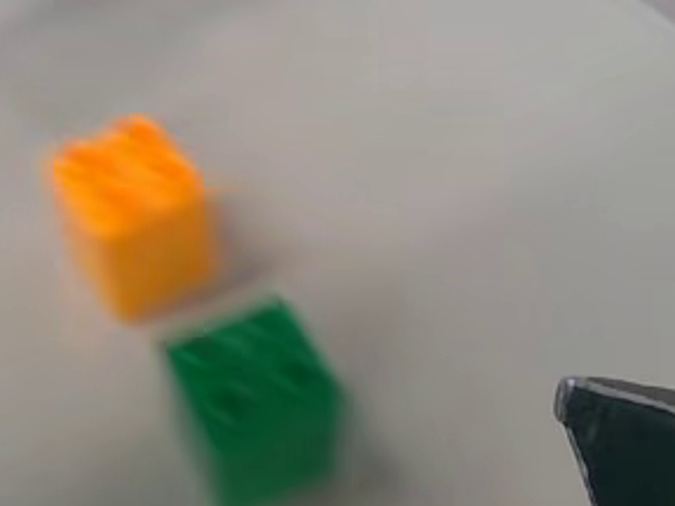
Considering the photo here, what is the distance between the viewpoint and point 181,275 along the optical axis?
9.24 inches

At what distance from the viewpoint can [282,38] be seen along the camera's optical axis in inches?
11.95

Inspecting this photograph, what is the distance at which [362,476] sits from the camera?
208mm

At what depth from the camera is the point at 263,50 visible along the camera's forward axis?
0.983 feet

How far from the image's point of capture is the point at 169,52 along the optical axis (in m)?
0.30

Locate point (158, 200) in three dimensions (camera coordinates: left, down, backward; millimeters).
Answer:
(42, -12, -219)

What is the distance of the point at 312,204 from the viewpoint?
0.852 feet

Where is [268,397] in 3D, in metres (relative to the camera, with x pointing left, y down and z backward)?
(0.014, 0.030, -0.192)

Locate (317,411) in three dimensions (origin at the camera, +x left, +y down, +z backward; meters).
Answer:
(0.004, 0.033, -0.191)

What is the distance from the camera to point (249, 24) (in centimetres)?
30.7

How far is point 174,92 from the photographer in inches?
11.22

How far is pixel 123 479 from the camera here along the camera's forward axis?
20.4 cm
